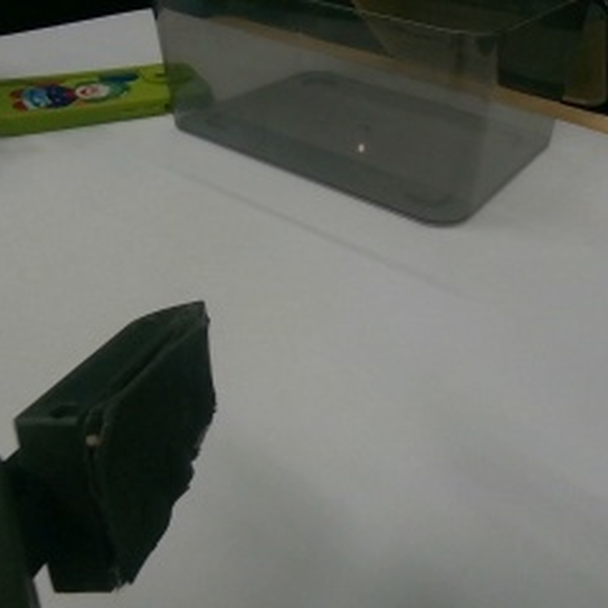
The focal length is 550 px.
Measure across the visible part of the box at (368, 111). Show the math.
True size ≈ 22.6 cm
Edge pixels: (176, 111), (530, 111)
Size in the image = 530 - 176 = 354 px
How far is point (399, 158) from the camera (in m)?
0.28
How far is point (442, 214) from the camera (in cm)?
29.1
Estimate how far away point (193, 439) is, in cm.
8.3
